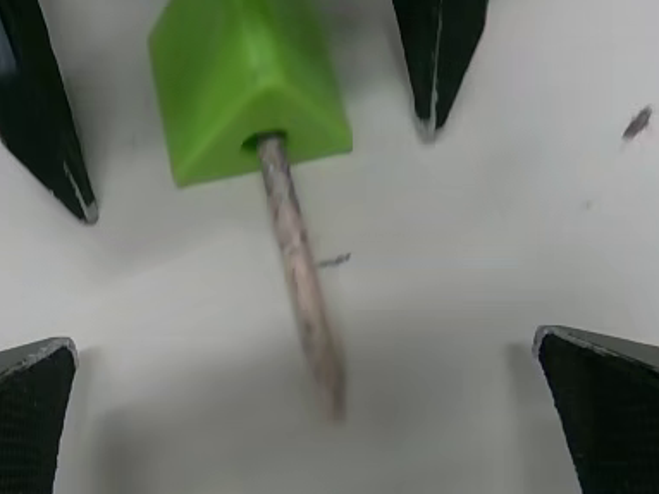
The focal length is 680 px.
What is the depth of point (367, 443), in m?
0.107
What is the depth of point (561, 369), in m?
0.091
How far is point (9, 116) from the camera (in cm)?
9.8
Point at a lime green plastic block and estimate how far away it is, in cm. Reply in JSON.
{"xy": [240, 61], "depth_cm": 9.6}
